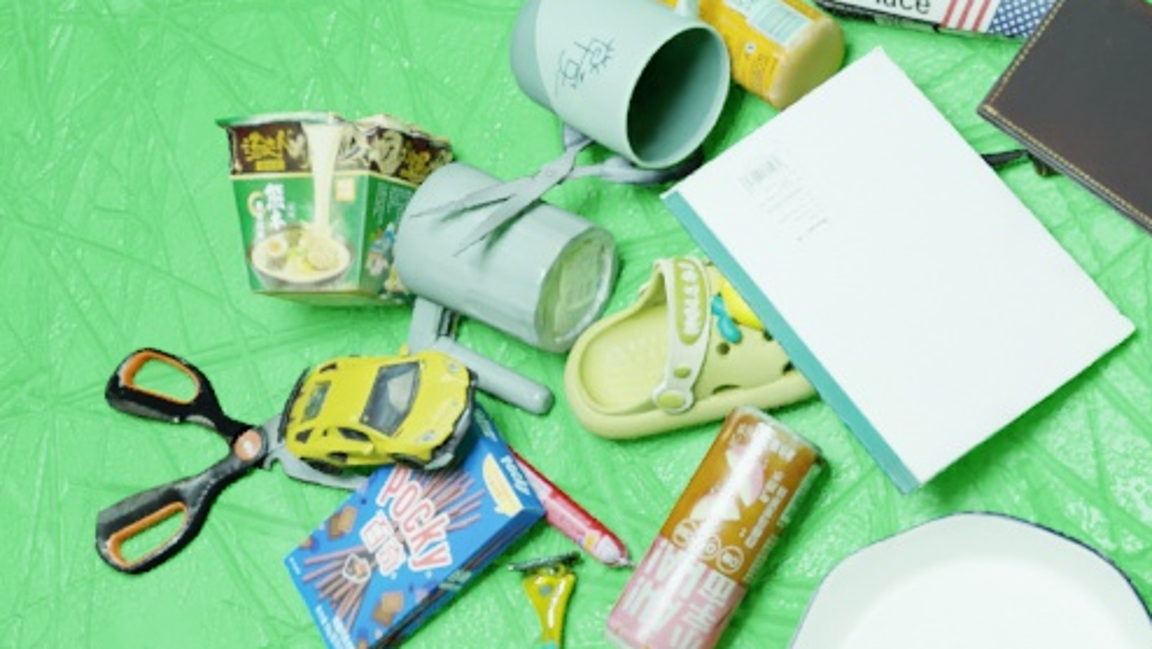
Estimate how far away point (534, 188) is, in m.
1.21
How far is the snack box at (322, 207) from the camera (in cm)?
128.6
